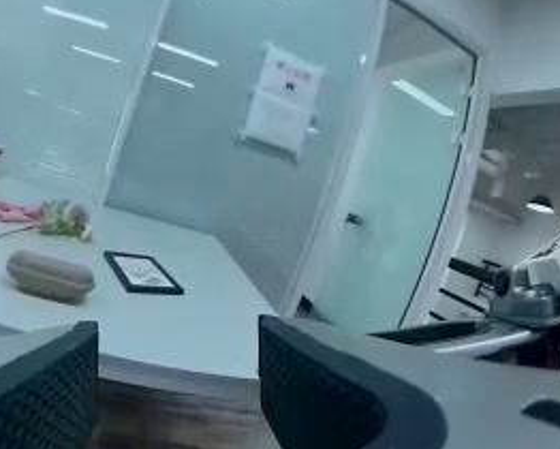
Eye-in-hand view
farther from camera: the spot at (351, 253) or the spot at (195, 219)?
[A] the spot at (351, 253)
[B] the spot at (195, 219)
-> [A] the spot at (351, 253)
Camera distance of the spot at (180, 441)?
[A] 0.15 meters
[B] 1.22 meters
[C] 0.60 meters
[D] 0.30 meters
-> [B] 1.22 meters
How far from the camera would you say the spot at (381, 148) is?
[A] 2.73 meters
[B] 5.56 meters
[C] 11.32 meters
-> [A] 2.73 meters
